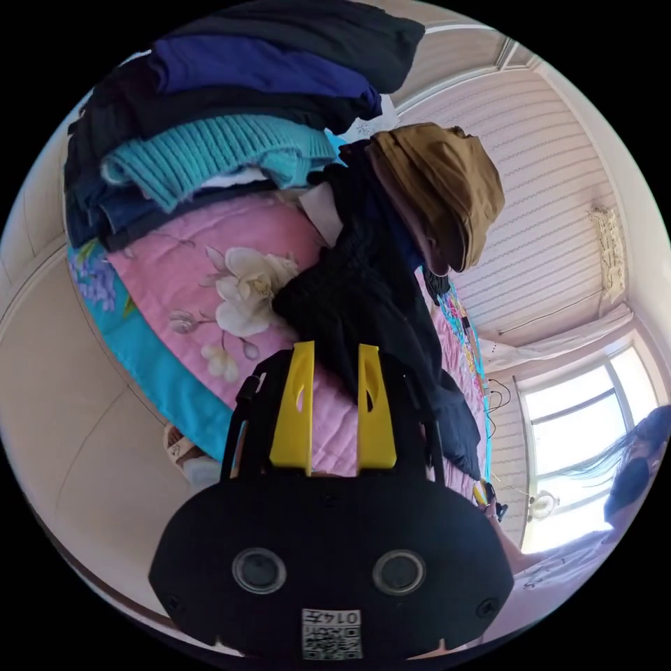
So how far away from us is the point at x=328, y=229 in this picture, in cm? 29.3 cm
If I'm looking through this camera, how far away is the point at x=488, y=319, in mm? 1804 mm
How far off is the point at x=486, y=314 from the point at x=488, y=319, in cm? 6.5 cm
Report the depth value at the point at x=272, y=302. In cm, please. 20.2 cm
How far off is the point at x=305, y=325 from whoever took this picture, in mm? 203 mm
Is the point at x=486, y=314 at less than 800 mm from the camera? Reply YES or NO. NO
